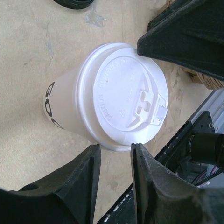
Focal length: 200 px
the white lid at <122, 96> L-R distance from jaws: Right by 0.4 centimetres.
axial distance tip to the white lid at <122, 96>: 3.1 centimetres.
